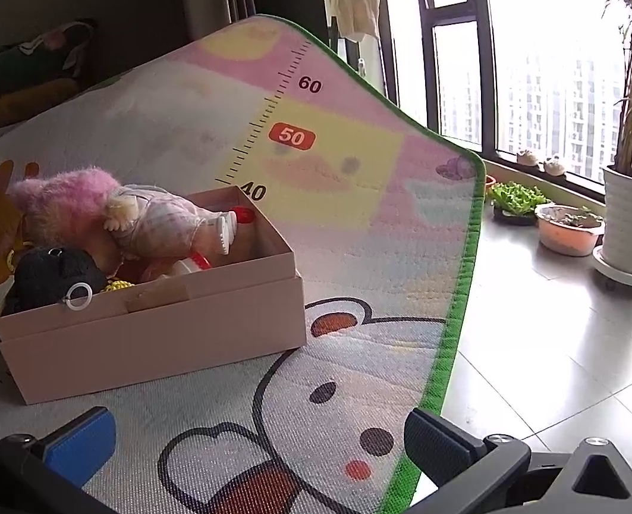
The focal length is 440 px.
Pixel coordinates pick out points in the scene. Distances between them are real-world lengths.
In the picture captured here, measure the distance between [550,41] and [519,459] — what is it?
270.5 cm

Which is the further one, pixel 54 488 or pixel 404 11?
pixel 404 11

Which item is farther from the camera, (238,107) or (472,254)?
(238,107)

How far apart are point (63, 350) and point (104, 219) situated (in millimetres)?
91

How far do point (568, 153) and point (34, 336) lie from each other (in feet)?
8.672

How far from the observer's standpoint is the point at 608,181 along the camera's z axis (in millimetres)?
1386

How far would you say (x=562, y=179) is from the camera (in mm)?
2134

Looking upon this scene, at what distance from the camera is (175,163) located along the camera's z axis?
0.531m

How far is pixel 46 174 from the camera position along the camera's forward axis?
51.0 centimetres

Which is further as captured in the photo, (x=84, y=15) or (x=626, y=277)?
(x=626, y=277)

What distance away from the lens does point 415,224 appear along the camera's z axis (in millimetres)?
458

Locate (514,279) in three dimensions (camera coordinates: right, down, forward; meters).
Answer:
(0.762, 0.068, 1.576)

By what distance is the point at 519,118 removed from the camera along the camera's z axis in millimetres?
2489

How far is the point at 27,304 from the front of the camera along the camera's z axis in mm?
230

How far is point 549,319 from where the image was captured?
131.0cm

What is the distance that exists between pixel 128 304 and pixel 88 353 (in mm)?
43

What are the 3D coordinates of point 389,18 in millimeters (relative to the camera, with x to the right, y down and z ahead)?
(668, -2009, 3322)
